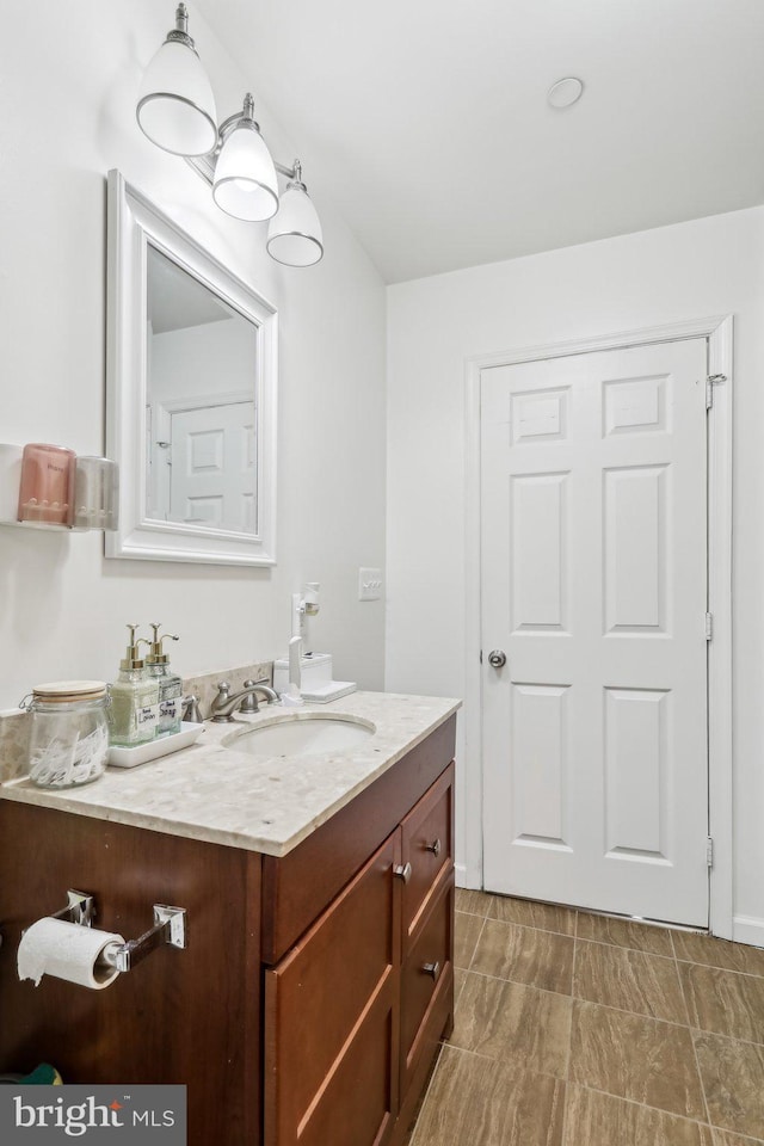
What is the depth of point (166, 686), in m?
1.048
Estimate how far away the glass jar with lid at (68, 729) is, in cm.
82.8
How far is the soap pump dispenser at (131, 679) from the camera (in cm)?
96.5
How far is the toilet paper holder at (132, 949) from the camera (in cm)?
72.7
